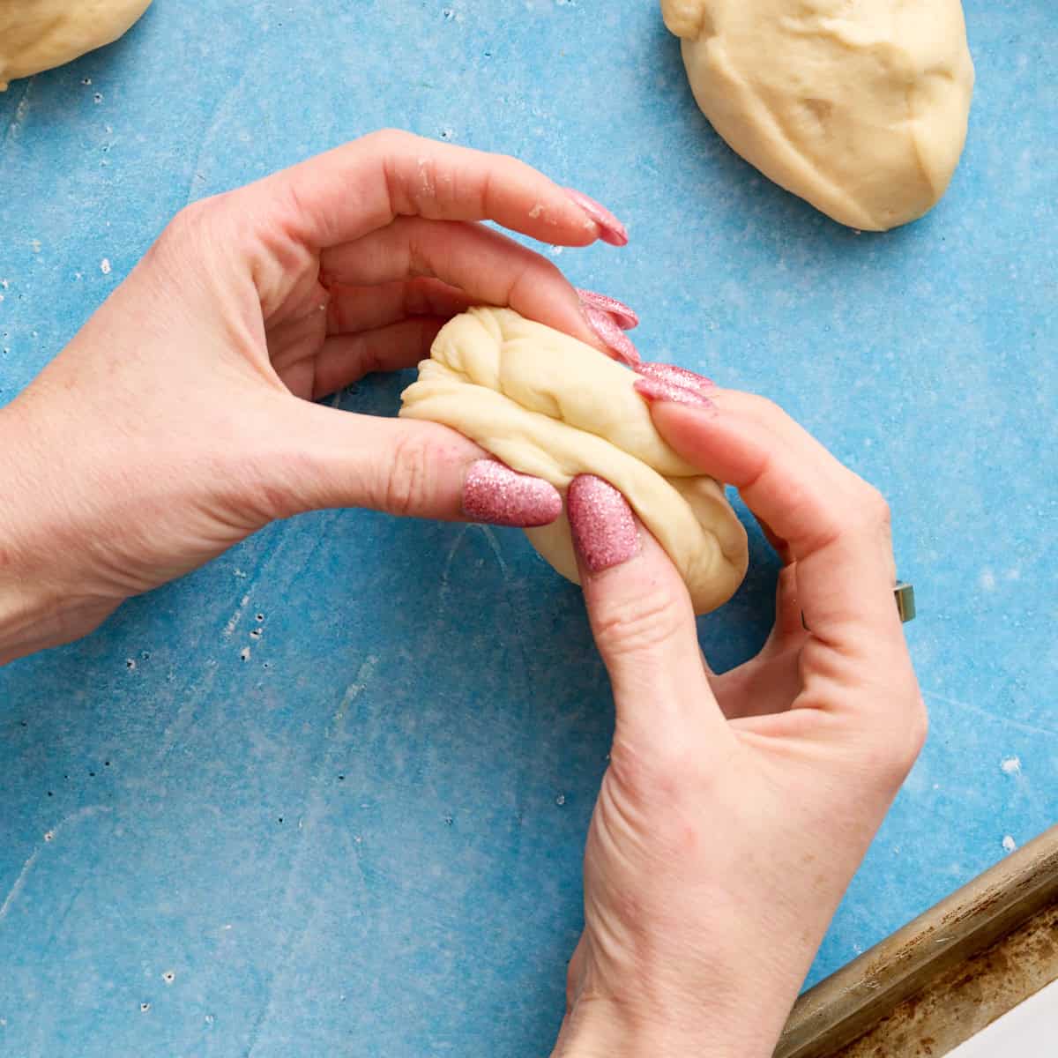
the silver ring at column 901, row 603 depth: 30 cm.
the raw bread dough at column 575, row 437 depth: 28 cm.
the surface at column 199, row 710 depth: 32 cm.
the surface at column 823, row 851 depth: 27 cm.
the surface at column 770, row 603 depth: 32 cm.
